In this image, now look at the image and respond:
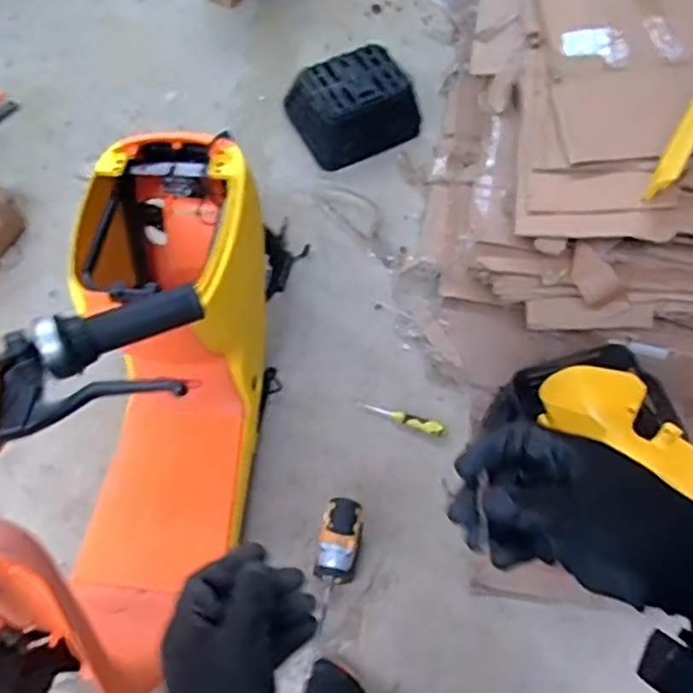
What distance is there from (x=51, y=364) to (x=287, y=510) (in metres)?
0.86

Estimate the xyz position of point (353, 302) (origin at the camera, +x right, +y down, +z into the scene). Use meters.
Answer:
(0.017, -0.105, 1.573)

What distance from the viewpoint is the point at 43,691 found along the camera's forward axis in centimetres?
84.0

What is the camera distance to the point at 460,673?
119.8 cm

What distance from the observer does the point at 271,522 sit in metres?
1.30

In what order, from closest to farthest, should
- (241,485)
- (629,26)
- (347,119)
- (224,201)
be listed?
(224,201), (241,485), (629,26), (347,119)

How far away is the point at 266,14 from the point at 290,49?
184 millimetres

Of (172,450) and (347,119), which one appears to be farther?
(347,119)

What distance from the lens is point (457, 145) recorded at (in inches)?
70.47

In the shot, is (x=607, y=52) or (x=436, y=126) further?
(x=436, y=126)

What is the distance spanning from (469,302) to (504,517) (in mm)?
1173

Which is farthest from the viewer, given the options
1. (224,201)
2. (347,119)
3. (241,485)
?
(347,119)

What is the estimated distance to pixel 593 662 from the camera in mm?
1139

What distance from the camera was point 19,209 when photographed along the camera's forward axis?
5.239 feet

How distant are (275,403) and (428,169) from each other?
0.74m

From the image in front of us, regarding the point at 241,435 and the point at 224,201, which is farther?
the point at 241,435

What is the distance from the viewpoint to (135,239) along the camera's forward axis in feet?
4.21

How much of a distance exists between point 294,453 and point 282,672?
40.8 centimetres

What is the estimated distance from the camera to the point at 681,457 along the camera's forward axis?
122.2 centimetres

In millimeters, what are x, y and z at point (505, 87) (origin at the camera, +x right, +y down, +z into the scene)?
(372, -606, 1545)

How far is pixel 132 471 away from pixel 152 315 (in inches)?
27.85

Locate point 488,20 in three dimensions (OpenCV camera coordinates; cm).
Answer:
(36.7, -84.0, 170.6)

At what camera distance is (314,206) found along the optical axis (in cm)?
167.7
